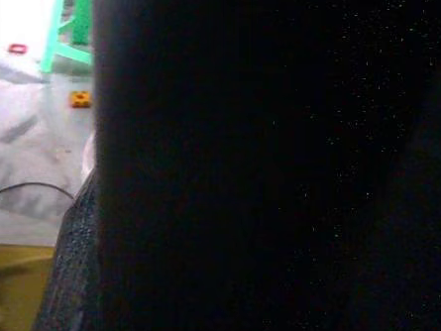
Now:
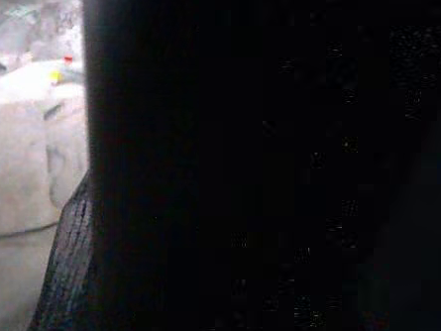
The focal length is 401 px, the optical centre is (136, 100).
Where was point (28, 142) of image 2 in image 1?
out of view
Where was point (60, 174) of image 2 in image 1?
out of view
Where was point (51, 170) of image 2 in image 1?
out of view
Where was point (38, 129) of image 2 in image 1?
out of view
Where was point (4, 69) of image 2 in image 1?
out of view
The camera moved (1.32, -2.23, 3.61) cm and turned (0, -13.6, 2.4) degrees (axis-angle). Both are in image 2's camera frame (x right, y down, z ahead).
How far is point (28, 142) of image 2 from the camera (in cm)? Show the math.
Match in image 1: out of view, so can't triangulate
Depth by eye ≈ 122.1 cm
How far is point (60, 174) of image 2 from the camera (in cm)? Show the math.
Match in image 1: out of view, so can't triangulate
Depth by eye ≈ 110.7 cm
